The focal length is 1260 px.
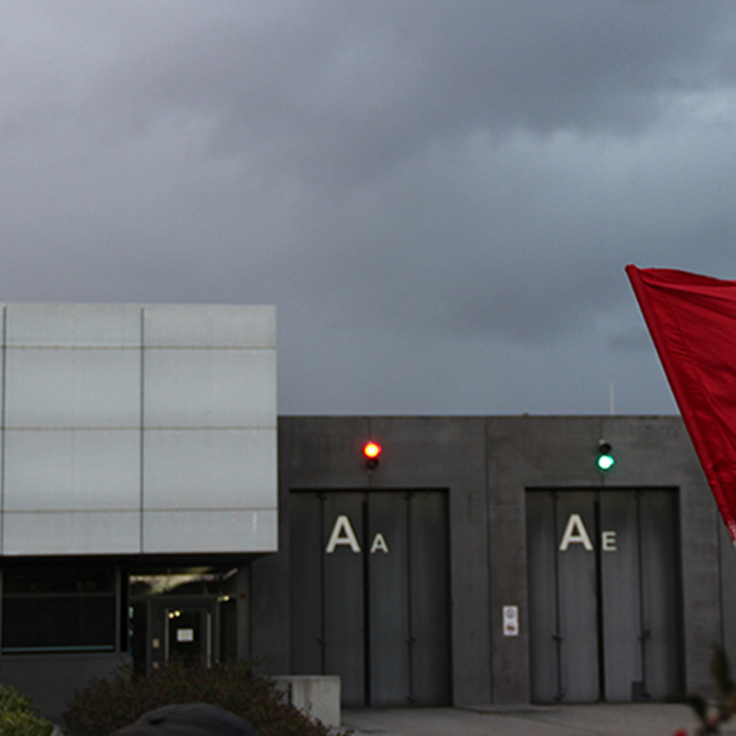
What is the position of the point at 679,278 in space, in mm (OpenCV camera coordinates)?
(2142, -617, 8709)

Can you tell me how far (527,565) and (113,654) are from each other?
898 centimetres

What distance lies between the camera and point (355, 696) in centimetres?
2675

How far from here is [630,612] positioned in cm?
2780

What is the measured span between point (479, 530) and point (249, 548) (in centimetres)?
628

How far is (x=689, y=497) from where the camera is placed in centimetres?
2787

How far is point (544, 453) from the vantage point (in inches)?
1081

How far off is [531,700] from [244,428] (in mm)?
9290

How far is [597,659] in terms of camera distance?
27486mm

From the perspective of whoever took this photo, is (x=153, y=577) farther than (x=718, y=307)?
Yes

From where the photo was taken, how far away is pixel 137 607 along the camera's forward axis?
87.7 feet

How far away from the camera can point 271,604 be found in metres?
26.0

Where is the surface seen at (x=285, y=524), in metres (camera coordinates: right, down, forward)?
(-1.73, 3.26, 26.43)

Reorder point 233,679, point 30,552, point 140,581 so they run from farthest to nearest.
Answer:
1. point 140,581
2. point 30,552
3. point 233,679

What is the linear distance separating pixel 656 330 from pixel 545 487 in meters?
19.3

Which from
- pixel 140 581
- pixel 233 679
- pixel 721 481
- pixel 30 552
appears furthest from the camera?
pixel 140 581

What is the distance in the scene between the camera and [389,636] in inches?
1064

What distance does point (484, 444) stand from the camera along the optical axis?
27.3 m

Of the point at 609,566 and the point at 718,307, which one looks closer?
the point at 718,307

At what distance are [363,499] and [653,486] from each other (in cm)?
640

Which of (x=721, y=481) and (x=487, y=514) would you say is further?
(x=487, y=514)

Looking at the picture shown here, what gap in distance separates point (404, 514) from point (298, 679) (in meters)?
5.38

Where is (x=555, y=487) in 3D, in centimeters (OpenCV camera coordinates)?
(407, 260, 2760)
